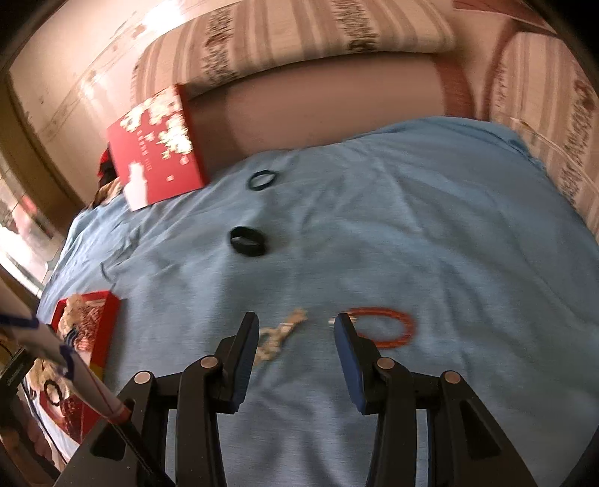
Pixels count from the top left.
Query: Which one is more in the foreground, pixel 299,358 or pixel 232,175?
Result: pixel 299,358
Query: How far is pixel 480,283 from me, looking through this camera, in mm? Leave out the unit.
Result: 172
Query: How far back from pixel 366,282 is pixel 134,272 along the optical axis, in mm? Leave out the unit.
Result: 99
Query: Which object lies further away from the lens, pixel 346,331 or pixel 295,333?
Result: pixel 295,333
